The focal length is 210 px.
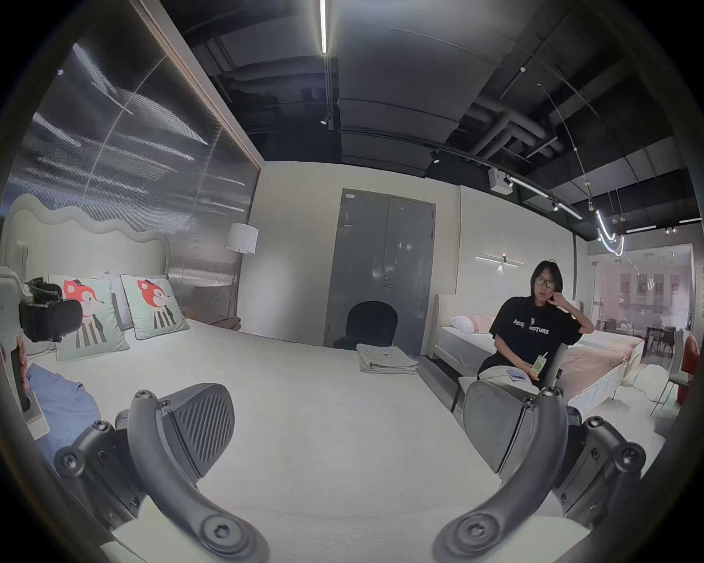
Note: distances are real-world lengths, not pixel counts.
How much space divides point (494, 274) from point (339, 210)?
2.717 m

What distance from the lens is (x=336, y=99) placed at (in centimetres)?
164.4

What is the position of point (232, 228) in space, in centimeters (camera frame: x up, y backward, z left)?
(62.1, -207.0, 136.1)

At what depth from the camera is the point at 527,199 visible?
9.472 feet

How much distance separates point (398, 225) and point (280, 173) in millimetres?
2067

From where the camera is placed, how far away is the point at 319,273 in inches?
114.67

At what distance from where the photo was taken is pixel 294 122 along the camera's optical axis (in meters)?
2.942

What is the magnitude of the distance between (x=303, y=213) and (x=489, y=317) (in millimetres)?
3099

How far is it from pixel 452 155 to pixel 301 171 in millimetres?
2679

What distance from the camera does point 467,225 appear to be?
297.2cm

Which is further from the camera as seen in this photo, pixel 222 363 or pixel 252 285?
pixel 252 285

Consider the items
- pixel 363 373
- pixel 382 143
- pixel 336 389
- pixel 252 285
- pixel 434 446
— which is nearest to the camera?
pixel 434 446

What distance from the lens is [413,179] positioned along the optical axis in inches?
117.51

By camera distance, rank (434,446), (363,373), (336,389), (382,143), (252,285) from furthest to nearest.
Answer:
1. (252,285)
2. (382,143)
3. (363,373)
4. (336,389)
5. (434,446)

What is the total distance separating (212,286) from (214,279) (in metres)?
0.098

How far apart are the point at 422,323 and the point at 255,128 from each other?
4542 millimetres

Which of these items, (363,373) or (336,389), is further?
(363,373)

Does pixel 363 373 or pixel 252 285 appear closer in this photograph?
pixel 363 373

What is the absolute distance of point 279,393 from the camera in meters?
0.660

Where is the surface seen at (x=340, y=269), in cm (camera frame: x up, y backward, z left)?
(18.2, -294.1, 15.8)

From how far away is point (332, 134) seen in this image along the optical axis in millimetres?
2968

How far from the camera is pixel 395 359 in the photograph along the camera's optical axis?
109.2 cm

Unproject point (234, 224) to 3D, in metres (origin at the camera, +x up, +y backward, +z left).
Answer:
(0.664, -2.060, 1.329)
